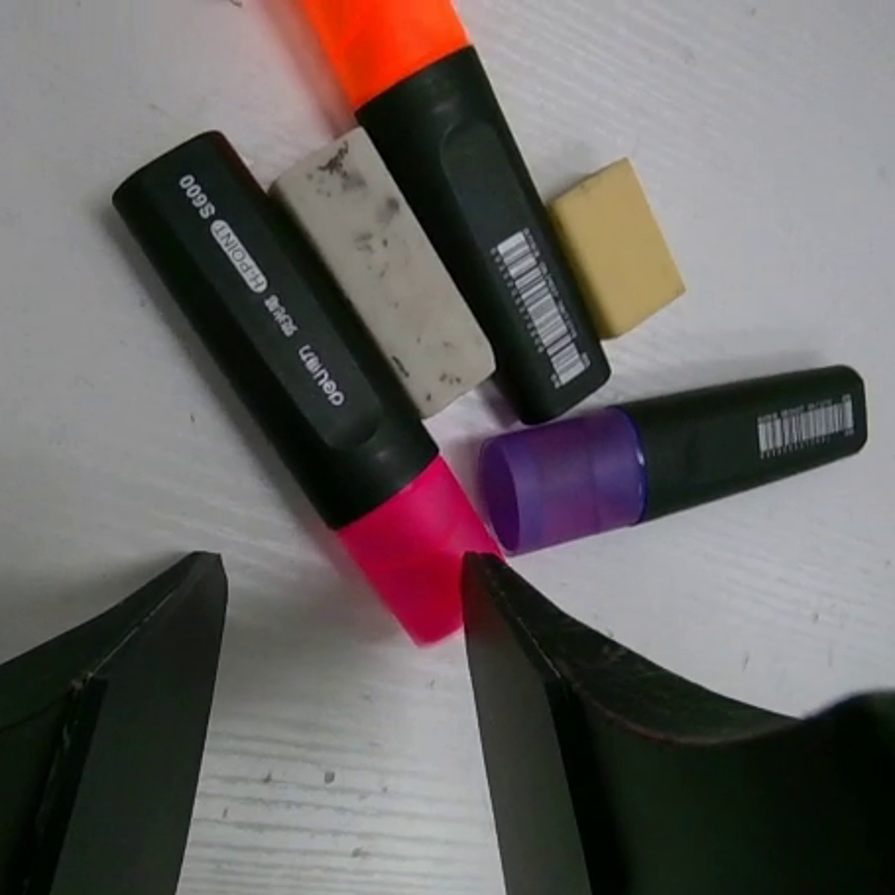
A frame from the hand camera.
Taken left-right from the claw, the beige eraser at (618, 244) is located 59 mm right.
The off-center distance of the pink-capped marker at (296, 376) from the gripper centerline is 7 mm left.
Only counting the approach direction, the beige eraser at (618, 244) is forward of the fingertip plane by 59 mm.
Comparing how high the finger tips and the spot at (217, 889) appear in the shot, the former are higher.
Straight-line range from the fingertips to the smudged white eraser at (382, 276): 56 mm.
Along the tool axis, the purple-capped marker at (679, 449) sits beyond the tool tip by 30 mm.
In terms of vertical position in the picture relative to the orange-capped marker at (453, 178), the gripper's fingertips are further down.
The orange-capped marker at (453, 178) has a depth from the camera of 147 mm.
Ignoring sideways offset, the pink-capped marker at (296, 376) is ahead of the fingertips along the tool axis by 22 mm.
